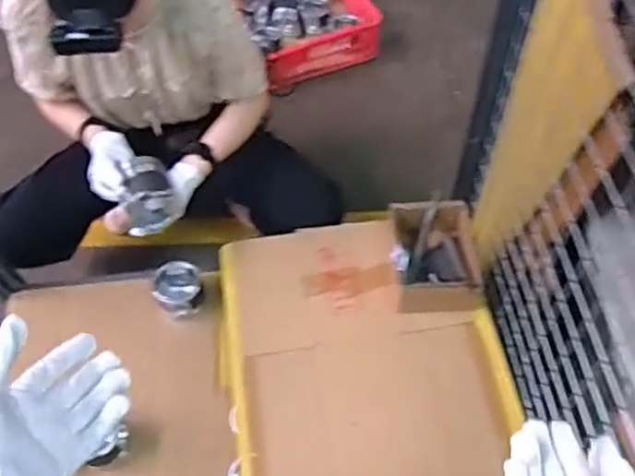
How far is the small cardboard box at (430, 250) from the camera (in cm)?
125.6
